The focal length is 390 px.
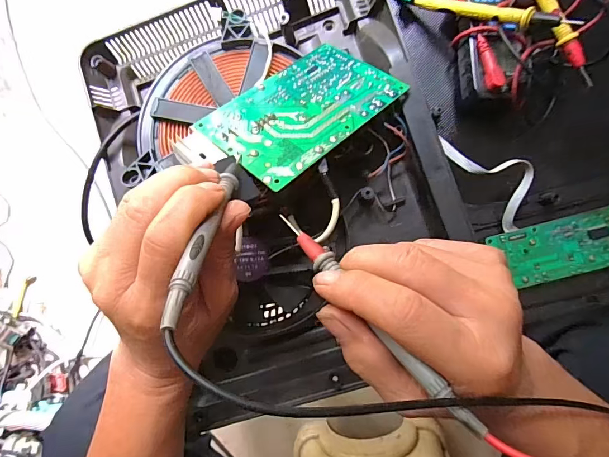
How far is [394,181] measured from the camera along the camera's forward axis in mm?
342

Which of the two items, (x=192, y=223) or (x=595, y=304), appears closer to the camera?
(x=192, y=223)

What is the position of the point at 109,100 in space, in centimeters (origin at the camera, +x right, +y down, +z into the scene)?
(-18.7, -12.3, 36.4)

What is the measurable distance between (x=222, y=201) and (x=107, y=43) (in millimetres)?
262

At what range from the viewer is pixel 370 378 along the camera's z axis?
0.658 ft

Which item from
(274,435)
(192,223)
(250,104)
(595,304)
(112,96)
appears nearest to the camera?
(192,223)

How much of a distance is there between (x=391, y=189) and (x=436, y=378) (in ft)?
0.62

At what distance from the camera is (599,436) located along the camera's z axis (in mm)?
228

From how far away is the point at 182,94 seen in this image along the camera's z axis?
34.0cm

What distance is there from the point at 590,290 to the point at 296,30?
0.35 metres

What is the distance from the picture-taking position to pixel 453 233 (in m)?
0.31

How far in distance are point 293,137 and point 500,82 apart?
0.548 feet

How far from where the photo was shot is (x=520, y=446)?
24.0 cm

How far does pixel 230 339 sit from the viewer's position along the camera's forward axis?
348 mm

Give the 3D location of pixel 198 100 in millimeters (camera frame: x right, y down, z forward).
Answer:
(-95, -114, 341)

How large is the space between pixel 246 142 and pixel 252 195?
46 mm

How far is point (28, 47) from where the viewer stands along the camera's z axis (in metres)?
0.90

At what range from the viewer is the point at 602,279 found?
336 mm

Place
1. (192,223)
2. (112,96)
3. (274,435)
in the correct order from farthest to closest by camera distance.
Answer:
1. (274,435)
2. (112,96)
3. (192,223)

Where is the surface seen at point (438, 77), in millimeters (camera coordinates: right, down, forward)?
(121, -138, 356)

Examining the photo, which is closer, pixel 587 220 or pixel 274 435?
pixel 587 220

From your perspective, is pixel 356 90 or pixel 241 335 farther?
pixel 241 335

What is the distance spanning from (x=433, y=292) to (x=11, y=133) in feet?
3.51
